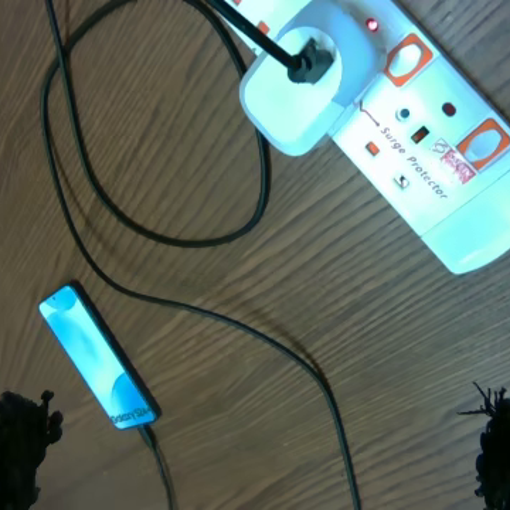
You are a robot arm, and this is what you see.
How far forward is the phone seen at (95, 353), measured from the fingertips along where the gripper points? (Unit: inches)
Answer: around 11.7 in
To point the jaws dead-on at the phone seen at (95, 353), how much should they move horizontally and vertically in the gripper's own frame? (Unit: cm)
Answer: left by 17.3 cm / down by 20.6 cm
